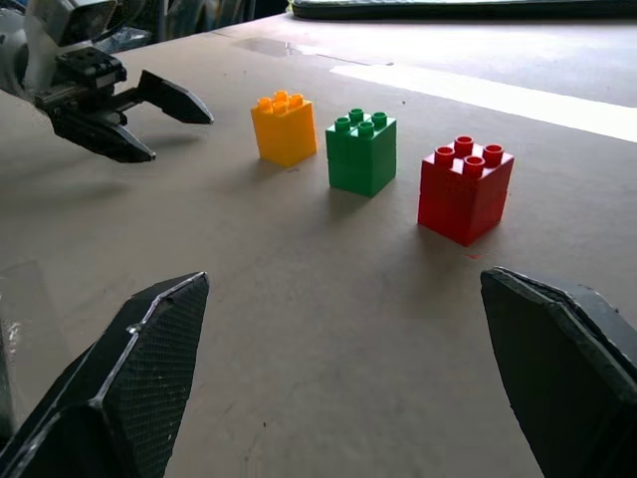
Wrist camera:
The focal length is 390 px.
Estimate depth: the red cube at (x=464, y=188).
182 millimeters

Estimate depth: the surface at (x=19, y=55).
301 millimeters

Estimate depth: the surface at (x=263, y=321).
172 millimeters

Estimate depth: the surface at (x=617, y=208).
201 millimeters

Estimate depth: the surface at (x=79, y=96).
293 millimeters

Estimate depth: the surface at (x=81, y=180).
302 millimeters

